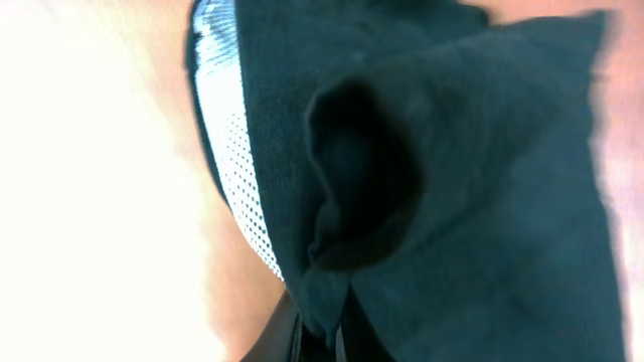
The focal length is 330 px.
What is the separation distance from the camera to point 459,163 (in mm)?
227

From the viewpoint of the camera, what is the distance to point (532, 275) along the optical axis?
23.3 centimetres

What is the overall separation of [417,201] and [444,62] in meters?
0.10

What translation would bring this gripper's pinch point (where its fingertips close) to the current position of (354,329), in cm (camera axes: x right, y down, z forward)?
(0.7, -0.4, -3.0)

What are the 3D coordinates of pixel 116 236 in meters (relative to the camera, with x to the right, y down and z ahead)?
(-0.112, 0.030, 0.176)

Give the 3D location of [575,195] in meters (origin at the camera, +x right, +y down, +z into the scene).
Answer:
(0.191, 0.010, 0.244)

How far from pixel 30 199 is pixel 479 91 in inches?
10.88

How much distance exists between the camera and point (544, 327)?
0.23 meters

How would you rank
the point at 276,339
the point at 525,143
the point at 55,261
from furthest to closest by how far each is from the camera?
1. the point at 525,143
2. the point at 55,261
3. the point at 276,339

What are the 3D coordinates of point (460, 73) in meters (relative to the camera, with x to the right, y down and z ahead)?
(0.093, -0.074, 0.221)

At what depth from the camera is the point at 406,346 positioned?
0.648ft

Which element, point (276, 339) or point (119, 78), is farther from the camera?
point (119, 78)

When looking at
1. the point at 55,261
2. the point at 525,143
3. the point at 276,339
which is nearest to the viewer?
the point at 276,339

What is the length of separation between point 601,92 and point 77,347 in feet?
1.29

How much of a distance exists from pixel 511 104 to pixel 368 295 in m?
0.17

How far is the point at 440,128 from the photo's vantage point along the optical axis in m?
0.22

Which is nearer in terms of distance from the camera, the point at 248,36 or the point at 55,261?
the point at 55,261

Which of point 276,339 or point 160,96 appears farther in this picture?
point 160,96

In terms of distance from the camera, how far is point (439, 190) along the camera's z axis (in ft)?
0.73

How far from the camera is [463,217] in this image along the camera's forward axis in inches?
9.00

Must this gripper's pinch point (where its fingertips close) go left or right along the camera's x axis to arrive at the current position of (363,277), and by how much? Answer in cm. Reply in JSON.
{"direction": "right", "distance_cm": 2.5}

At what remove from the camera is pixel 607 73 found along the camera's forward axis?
262 millimetres

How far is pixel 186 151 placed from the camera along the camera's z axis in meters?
0.19

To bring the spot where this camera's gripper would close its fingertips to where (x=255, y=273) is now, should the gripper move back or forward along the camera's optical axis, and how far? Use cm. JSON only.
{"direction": "forward", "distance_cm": 9.3}

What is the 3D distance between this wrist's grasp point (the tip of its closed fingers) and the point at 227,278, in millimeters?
106

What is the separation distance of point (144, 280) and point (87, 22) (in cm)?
15.0

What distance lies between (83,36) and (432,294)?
260 mm
